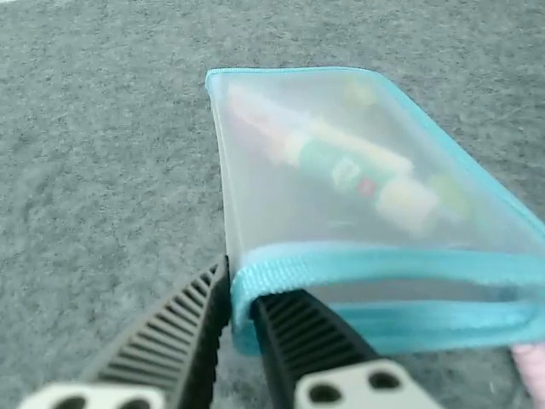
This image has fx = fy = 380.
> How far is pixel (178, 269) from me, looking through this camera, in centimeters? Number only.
19.5
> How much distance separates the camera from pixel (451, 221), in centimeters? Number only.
19.1
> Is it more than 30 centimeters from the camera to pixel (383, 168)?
no
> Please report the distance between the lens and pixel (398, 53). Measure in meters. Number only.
0.272
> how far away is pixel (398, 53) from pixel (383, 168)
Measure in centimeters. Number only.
11.2
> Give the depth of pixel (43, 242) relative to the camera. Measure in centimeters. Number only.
20.7
